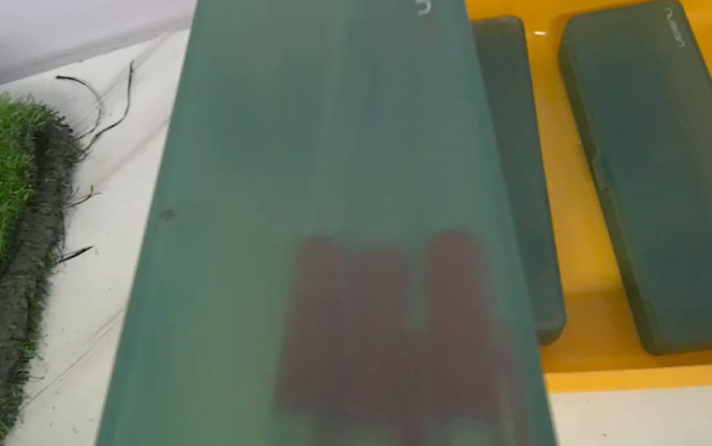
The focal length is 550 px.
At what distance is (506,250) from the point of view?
0.084 metres

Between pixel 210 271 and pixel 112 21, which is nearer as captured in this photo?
pixel 210 271

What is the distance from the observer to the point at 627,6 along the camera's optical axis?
0.364m

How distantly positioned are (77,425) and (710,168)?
392mm

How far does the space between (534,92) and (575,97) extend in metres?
0.027

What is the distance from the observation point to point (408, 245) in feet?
0.289

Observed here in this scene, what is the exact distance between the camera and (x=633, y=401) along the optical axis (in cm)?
30.2

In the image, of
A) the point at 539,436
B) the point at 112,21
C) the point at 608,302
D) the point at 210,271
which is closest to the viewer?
the point at 539,436

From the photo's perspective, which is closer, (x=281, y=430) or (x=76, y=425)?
(x=281, y=430)

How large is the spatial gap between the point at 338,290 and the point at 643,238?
0.266 m

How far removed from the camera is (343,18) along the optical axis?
0.126 metres

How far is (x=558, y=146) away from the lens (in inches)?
13.86

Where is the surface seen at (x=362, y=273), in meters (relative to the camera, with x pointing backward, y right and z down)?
(-0.086, 0.001, 0.008)

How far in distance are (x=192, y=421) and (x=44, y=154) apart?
1.239 feet

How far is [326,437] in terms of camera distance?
0.233ft

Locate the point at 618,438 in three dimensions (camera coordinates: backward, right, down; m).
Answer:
(-0.295, 0.137, 0.106)

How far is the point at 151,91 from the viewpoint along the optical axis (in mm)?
426

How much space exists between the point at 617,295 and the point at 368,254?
10.62 inches

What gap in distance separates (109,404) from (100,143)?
0.378 meters

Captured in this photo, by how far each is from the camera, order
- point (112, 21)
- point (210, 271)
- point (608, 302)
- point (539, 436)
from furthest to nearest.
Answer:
point (112, 21), point (608, 302), point (210, 271), point (539, 436)

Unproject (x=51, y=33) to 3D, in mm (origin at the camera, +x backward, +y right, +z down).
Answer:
(-456, -258, -148)

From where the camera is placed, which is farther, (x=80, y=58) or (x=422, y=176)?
(x=80, y=58)

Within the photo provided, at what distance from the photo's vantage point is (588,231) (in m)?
0.331
